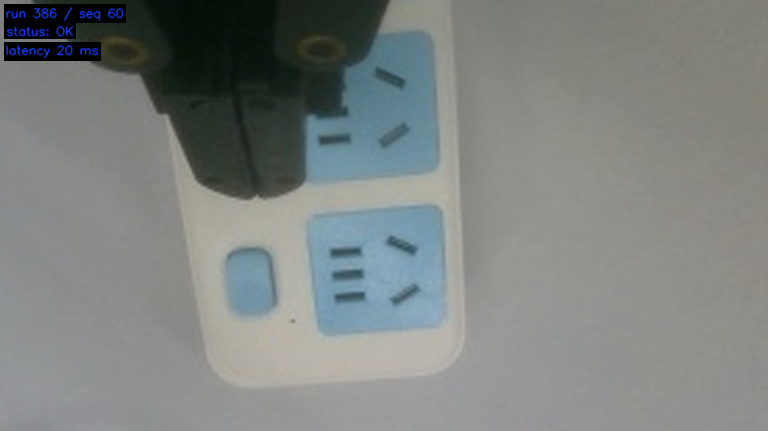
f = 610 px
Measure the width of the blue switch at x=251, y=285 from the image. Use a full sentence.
The physical width of the blue switch at x=251, y=285 comes out to 1.2 cm.
